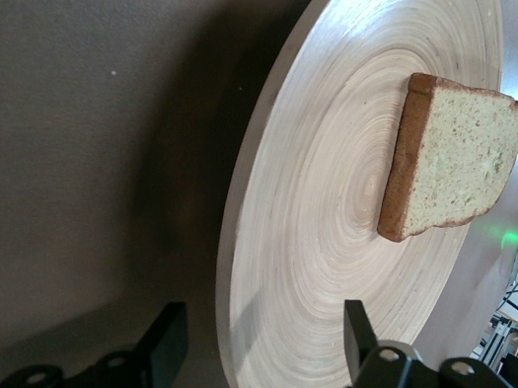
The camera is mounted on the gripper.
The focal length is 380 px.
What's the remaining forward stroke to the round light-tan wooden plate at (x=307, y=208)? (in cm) 3.7
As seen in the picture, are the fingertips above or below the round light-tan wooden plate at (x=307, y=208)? below
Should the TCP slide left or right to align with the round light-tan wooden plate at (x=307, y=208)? right
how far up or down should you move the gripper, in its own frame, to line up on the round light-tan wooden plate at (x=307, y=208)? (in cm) 4.1 up
